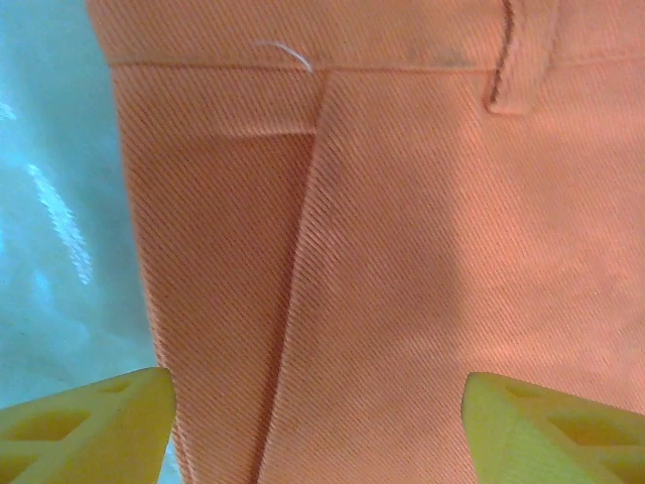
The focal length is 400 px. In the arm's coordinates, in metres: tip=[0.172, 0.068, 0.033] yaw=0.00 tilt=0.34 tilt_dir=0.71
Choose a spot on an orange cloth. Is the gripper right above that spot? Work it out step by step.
Orange cloth: at (386, 214)
Going straight down, the gripper lands at: (298, 345)
Offset right in the picture ≈ 0.026 m
Offset up in the picture ≈ 0.038 m
Picture right, in the arm's axes = (cos(yaw), sin(yaw)) = (cos(0.00), sin(0.00)) = (1.000, 0.000)
Picture up, in the arm's axes = (-sin(yaw), cos(yaw)) = (0.000, 1.000)
Move = offset right * picture right + offset up * picture up = 0.026 * (1.000, 0.000) + 0.038 * (0.000, 1.000) = (0.026, 0.038) m
Target = tip + move = (0.172, 0.068) + (0.026, 0.038) = (0.198, 0.106) m
Distance to move = sqrt(0.026^2 + 0.038^2) = 0.046 m
Lined up (within 0.02 m)? 0.046 >= 0.02, so no
